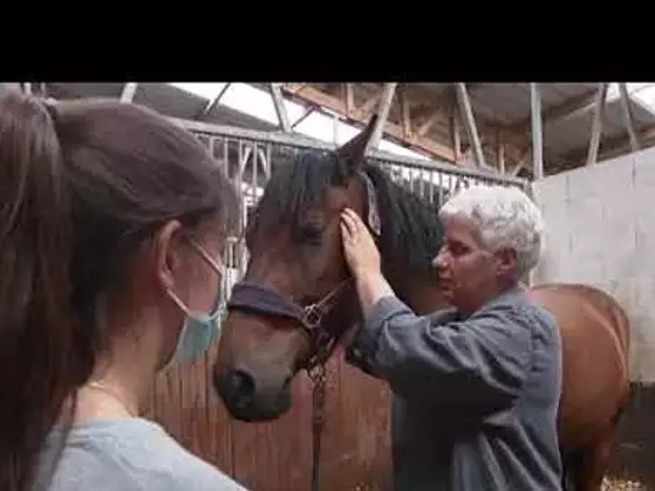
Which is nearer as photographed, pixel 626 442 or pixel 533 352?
pixel 533 352

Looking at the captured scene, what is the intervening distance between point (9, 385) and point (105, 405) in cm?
4

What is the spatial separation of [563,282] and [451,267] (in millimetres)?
1845

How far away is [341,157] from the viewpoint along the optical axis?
1.21 meters

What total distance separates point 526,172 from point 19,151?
4126mm

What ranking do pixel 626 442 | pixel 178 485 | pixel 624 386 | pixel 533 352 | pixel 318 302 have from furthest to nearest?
pixel 626 442 > pixel 624 386 > pixel 318 302 > pixel 533 352 > pixel 178 485

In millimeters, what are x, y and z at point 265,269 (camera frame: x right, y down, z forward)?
(-90, 34, 1158)

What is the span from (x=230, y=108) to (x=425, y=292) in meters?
2.93

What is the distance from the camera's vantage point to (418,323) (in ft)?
2.84

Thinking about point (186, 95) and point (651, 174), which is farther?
point (186, 95)

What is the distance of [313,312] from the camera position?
1.13 m

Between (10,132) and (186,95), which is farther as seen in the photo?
(186,95)

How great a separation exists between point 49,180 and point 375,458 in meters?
2.13

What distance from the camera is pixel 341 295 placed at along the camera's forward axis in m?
1.14

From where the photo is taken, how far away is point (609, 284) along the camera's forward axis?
2576 millimetres

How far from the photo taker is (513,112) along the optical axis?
3752 millimetres

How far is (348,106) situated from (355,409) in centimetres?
174

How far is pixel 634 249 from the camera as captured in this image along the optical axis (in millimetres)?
2477

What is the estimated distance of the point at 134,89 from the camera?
169 centimetres

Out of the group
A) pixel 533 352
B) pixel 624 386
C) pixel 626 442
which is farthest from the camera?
pixel 626 442

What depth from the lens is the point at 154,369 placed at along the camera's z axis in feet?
1.37

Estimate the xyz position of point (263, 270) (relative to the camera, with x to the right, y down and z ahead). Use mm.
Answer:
(-92, 36, 1157)

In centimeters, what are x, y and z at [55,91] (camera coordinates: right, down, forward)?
(-26, -15, 78)
